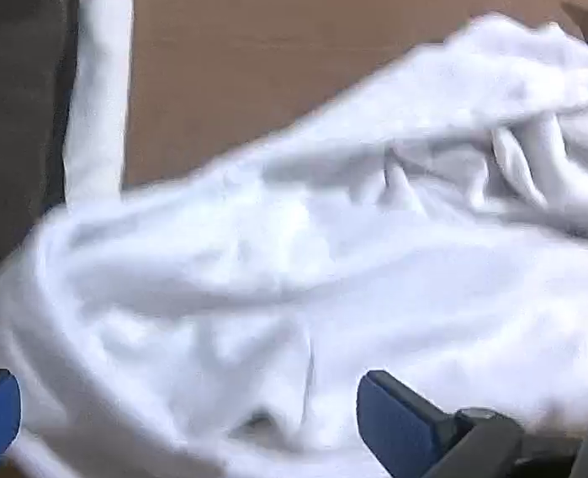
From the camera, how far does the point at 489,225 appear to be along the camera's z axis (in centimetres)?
33.5

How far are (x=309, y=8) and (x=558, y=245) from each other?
0.974 feet

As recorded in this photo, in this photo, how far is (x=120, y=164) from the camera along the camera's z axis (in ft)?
1.234

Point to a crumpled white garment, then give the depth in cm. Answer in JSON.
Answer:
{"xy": [385, 235], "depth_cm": 31.2}

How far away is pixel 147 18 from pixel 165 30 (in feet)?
0.073

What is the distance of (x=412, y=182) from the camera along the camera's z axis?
341 millimetres

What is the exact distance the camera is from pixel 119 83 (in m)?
0.420

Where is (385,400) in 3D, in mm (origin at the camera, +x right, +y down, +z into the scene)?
(21, 35, 134)

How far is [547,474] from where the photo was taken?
0.293ft

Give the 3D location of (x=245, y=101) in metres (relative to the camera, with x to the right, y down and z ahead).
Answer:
(-0.033, -0.097, 0.434)

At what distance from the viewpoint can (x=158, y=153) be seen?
1.284ft

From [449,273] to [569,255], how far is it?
0.262 feet

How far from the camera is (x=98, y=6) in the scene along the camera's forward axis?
45.3 centimetres

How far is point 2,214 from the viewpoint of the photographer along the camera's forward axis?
0.250 m
